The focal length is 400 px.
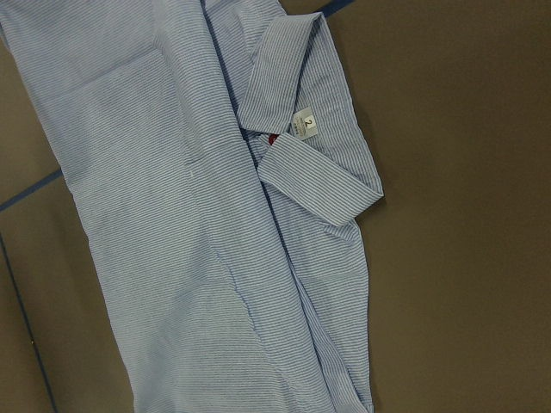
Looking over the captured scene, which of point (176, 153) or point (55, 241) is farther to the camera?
point (55, 241)

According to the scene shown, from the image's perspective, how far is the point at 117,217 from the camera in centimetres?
48.3

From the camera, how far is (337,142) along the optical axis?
13.45 inches

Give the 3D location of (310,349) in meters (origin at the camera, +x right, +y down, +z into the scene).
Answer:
(0.032, 0.136, 0.375)

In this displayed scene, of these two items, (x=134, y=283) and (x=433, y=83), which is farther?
(x=134, y=283)

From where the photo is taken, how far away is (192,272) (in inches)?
17.18

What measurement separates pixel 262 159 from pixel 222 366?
0.228 metres

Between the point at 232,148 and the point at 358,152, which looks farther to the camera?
the point at 232,148

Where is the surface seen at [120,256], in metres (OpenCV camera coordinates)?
(-0.193, 0.064, 0.491)

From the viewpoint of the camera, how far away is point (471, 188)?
0.987ft

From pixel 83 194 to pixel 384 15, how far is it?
41.0 centimetres

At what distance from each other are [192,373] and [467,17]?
434mm

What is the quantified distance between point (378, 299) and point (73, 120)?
425 millimetres

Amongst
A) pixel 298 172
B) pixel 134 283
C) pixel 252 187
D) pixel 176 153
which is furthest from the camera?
pixel 134 283

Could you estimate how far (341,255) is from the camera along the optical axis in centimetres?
35.0

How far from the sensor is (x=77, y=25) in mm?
478

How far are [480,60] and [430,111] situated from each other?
48 millimetres

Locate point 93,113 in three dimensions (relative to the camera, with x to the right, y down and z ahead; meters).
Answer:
(-0.224, -0.113, 0.486)

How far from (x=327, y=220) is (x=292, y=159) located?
6.3 cm

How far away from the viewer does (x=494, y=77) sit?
284mm

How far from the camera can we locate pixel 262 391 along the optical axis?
1.332ft

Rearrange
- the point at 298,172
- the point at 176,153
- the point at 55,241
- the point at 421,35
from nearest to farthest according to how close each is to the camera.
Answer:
the point at 421,35 → the point at 298,172 → the point at 176,153 → the point at 55,241

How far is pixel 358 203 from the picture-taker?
0.333 meters
